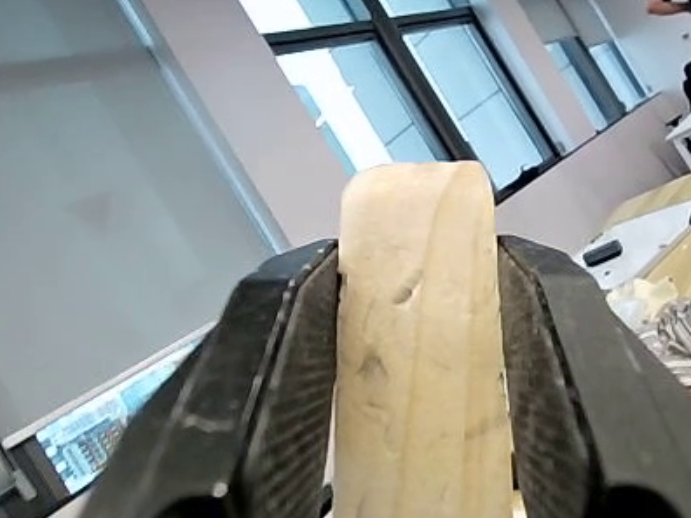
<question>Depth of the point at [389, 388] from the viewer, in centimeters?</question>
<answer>8.9 centimeters.</answer>
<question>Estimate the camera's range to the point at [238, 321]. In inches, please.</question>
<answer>Somewhere near 2.9 inches.</answer>
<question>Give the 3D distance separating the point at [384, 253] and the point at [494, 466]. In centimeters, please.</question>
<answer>About 4.0 centimeters.</answer>
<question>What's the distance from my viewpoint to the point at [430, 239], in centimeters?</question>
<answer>I'd say 9.1 centimeters.</answer>
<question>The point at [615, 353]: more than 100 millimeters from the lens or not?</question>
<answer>No</answer>
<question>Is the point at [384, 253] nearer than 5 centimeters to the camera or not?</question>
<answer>No</answer>
